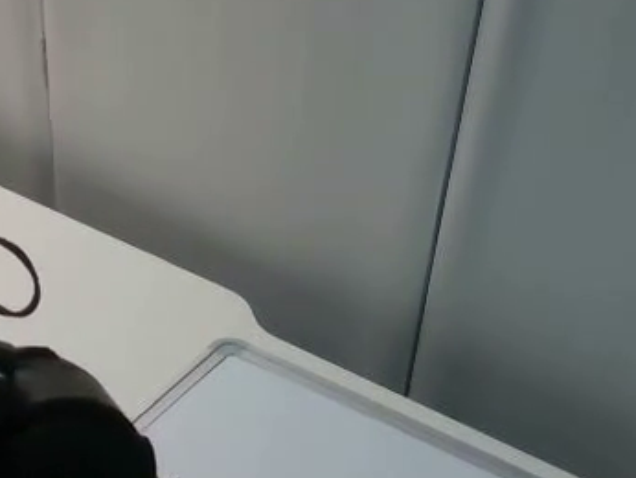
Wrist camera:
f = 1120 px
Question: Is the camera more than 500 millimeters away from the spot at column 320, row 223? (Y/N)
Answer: Y.

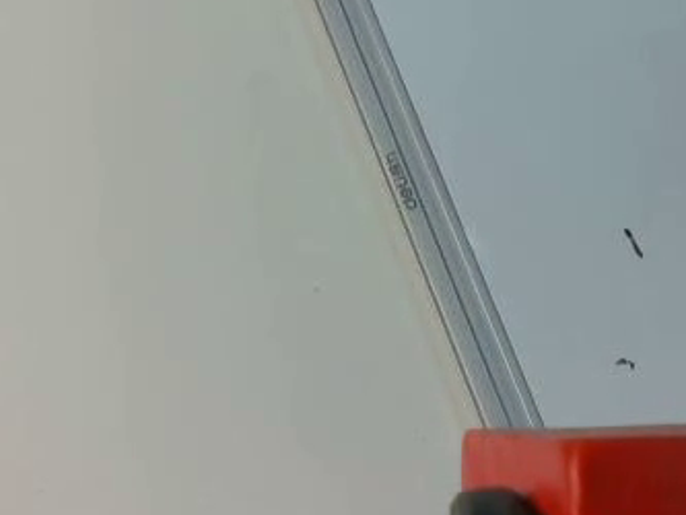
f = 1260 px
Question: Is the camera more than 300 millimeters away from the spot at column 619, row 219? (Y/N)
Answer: Y.

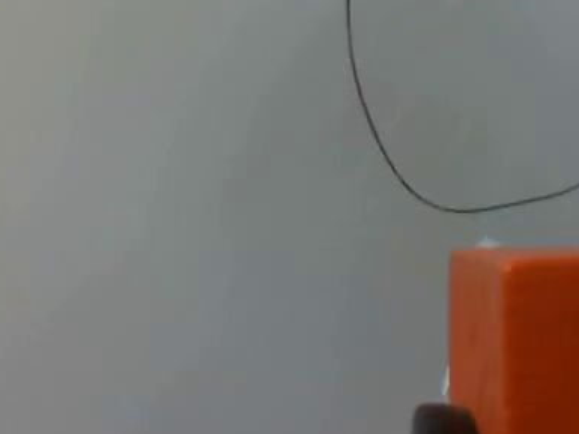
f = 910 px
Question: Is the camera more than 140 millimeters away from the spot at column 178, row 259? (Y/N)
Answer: Y.

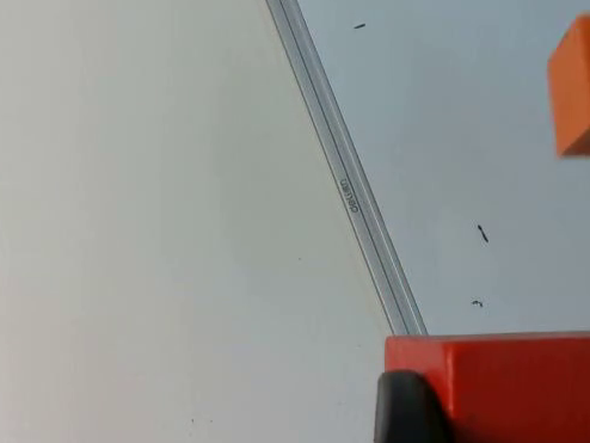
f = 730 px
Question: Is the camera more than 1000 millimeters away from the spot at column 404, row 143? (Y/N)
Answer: N.

